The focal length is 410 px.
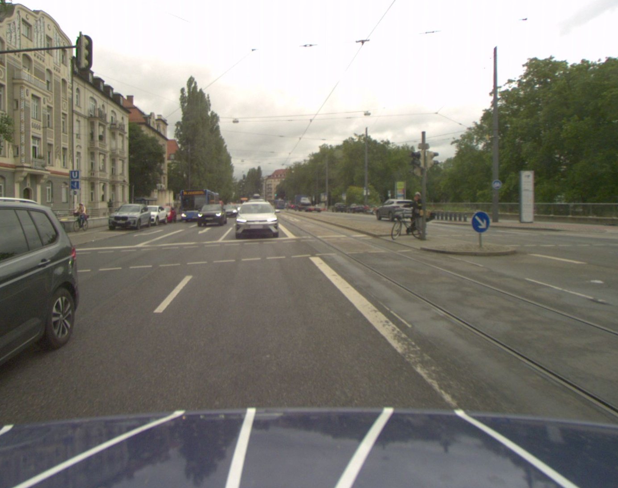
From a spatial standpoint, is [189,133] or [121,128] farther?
[189,133]

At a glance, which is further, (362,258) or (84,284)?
(362,258)

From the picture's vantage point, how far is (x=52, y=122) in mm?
36826

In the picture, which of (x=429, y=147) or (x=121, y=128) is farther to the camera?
(x=121, y=128)

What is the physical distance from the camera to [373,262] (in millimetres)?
10802

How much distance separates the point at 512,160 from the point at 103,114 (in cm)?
6009

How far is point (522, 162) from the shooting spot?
68.9m

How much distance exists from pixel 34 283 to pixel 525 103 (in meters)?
76.1

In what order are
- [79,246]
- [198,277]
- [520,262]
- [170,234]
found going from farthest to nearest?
[170,234], [79,246], [520,262], [198,277]

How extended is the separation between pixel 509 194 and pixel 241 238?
59.9 metres

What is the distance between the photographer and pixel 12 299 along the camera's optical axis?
3237 mm

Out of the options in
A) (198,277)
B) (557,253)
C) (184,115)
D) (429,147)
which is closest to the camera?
(198,277)

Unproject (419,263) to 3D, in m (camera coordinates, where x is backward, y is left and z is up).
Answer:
(-10.64, -2.61, -0.44)

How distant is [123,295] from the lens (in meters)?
7.21

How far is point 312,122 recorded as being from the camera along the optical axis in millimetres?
20364

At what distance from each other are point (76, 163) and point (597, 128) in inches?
2654

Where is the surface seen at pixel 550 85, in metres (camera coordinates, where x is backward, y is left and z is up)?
(-67.94, -37.17, 25.24)

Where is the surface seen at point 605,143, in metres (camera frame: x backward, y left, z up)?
(-56.05, -36.54, 13.00)

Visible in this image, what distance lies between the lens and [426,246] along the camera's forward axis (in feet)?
46.5

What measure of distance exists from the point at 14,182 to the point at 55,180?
7.14 m

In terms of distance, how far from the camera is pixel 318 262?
10.6 meters

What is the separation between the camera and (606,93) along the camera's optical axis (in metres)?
49.0

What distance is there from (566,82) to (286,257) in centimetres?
6355
